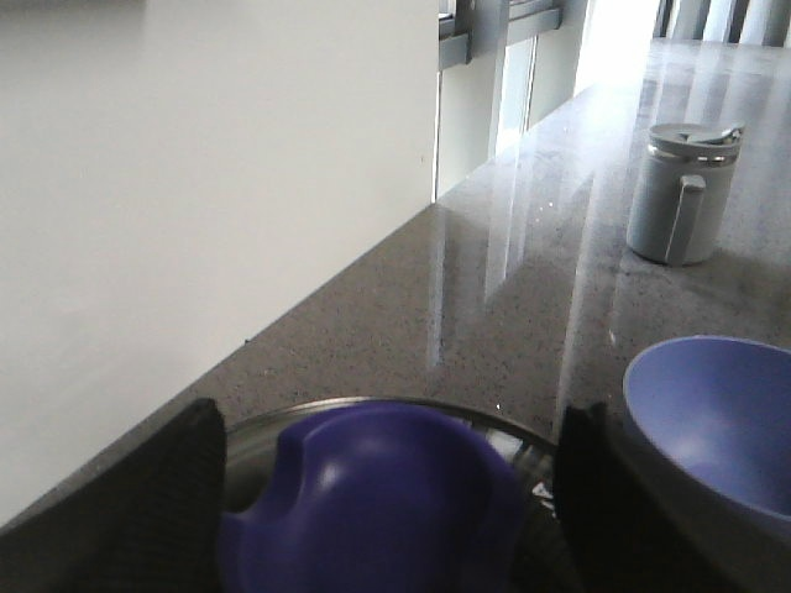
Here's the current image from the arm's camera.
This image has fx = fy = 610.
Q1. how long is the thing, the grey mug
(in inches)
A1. 5.5 inches

